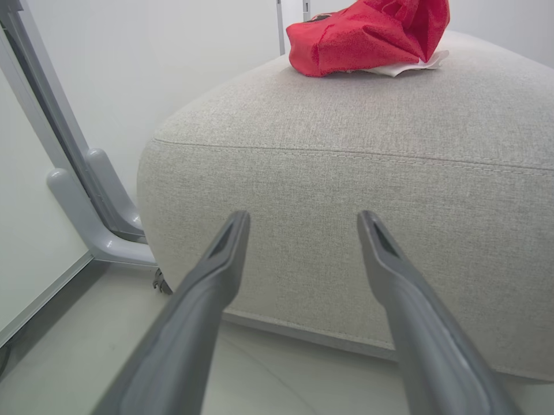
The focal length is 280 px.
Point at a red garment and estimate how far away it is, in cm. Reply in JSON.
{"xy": [369, 37], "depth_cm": 27.4}
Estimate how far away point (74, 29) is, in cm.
44.6
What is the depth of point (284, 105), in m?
0.28
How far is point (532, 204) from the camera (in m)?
0.20
